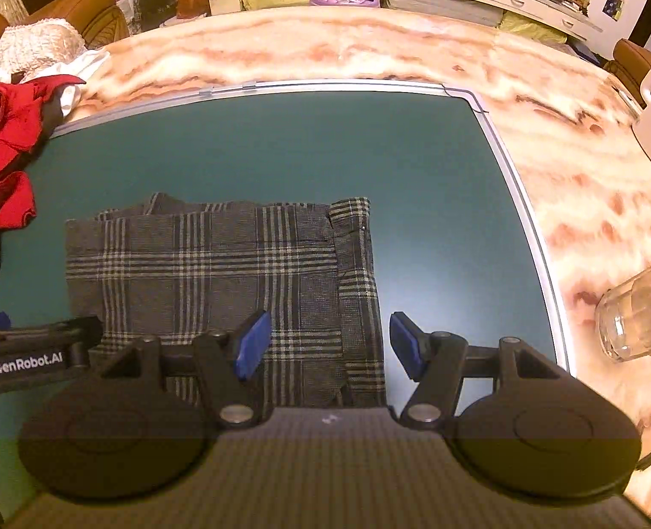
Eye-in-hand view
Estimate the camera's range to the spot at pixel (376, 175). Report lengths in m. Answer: 0.247 m.
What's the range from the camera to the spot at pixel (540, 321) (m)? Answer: 0.198 m.
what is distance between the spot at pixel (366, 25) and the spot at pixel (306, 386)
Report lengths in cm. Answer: 49.7 cm.
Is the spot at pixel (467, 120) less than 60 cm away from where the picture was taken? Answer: Yes.
